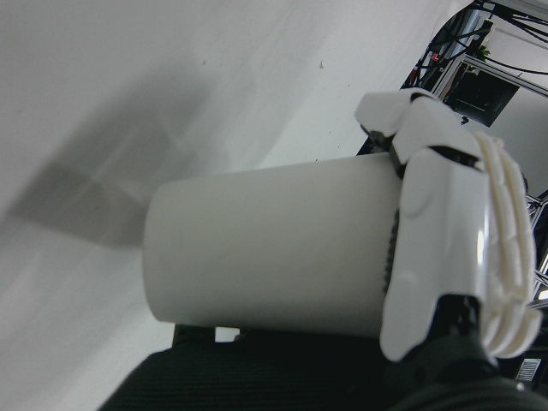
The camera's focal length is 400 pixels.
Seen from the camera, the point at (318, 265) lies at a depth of 4.6 in.
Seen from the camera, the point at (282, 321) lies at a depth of 5.1 in.
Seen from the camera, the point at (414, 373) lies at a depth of 3.3 in.
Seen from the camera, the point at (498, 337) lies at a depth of 4.0 in.
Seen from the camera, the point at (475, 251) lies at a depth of 3.3 in.
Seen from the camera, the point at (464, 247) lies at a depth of 3.3 in.
